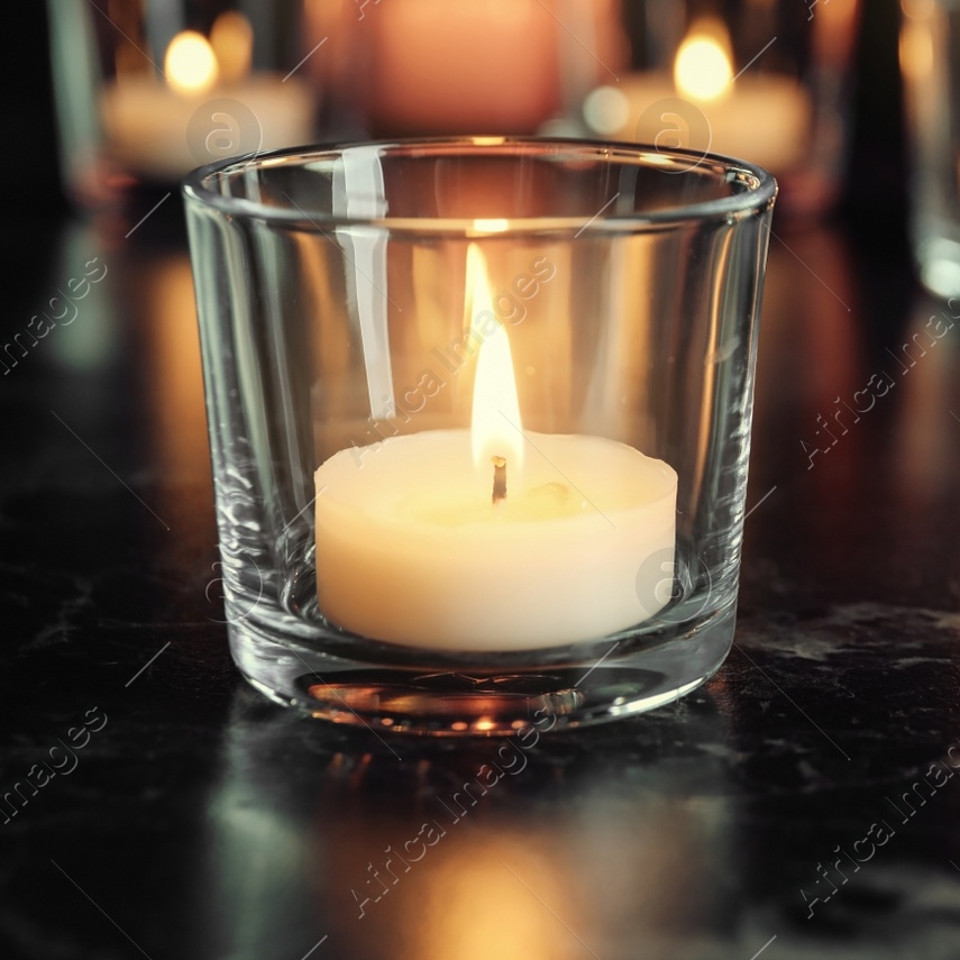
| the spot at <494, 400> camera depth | 0.33 meters |
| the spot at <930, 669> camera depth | 0.37 meters |
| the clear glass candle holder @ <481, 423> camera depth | 0.33 meters |
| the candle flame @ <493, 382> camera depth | 0.33 meters |
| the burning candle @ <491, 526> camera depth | 0.33 meters |
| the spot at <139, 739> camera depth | 0.34 meters |
